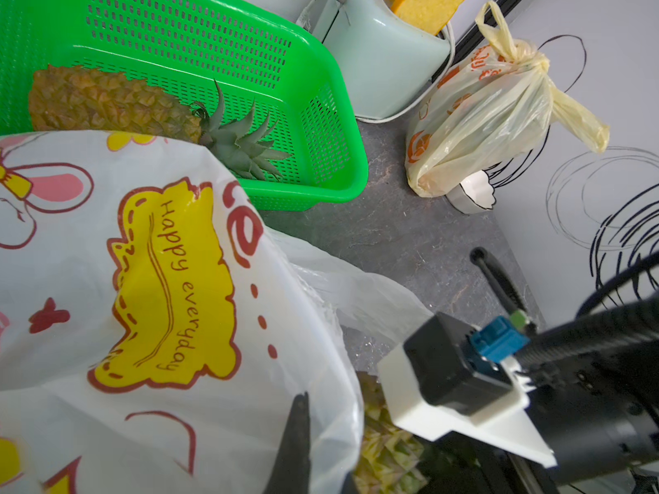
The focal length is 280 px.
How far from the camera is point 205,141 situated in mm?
270

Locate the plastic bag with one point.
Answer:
[129,300]

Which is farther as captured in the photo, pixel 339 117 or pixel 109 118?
pixel 339 117

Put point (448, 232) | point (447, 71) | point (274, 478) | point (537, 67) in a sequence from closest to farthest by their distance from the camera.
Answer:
point (274, 478)
point (537, 67)
point (447, 71)
point (448, 232)

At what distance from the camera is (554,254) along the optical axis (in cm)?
69.9

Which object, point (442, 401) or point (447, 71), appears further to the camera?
point (447, 71)

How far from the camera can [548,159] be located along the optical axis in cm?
69.1

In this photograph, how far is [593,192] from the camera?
639 millimetres

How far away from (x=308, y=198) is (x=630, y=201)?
2.268 ft

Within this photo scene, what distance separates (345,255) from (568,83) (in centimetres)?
65.3

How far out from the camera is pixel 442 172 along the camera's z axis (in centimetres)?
51.6

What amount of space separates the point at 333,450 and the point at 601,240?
31.96 inches

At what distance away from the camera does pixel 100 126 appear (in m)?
0.21

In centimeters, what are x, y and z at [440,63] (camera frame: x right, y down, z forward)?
(19.1, -30.1, 50.1)

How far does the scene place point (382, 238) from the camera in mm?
480

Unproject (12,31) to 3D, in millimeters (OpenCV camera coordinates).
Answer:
(-281, -179, 223)

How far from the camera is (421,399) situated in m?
0.11

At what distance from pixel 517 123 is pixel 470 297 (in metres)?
0.29

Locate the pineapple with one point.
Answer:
(386, 450)
